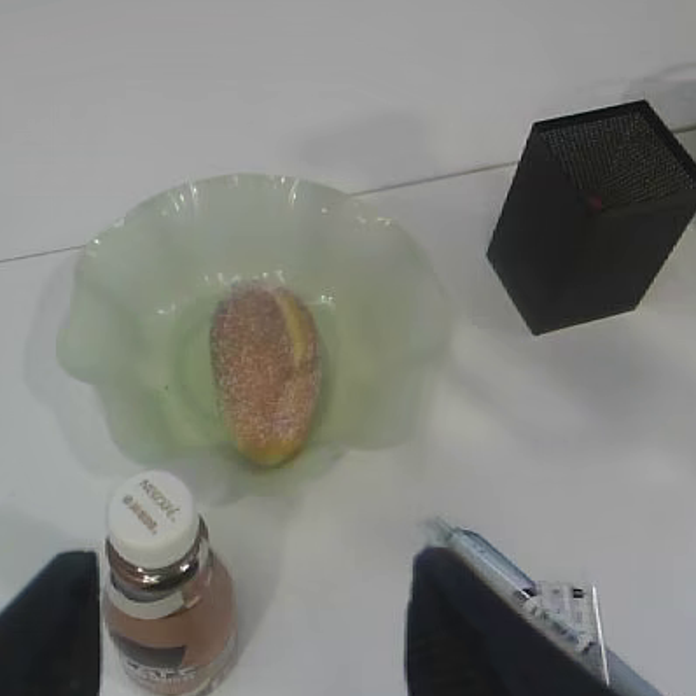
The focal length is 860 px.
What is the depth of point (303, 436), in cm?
47.0
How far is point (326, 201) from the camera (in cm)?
53.6
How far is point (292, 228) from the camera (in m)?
0.55
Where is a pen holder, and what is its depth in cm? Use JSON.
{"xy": [605, 194], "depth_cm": 45.6}
